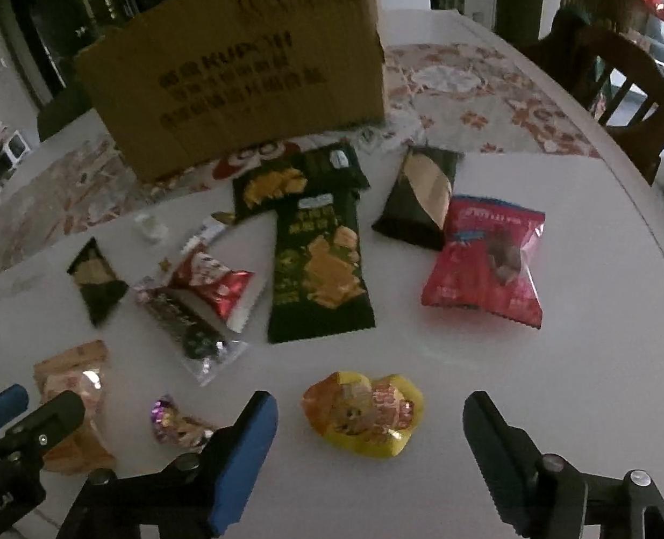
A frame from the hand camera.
1. The white bench near <608, 312> is how far from the camera? (Unit: mm)
Approximately 128 mm
2. Is the separation between the yellow snack near <366, 414> and the camera under 200 mm?
Yes
3. Depth to pixel <233, 91>, please. (Unit: mm)
Approximately 214 mm
4. Distance to pixel <141, 193> exceeds distance to pixel <636, 458> by how much? (Unit: mm)
Approximately 187 mm
5. Pixel <583, 208> and pixel <492, 38>: which of them is farther from the lens?
Pixel <492, 38>
6. What's the camera's distance to pixel <342, 309>? (Unit: mm)
Approximately 154 mm
7. Looking at this photo, what's the depth of pixel <364, 143>? (Unit: mm)
Approximately 237 mm
8. Give me the direct distance from the white bench near <608, 312> to the yellow snack near <366, 414>. (Unit: mm)
Approximately 137 mm
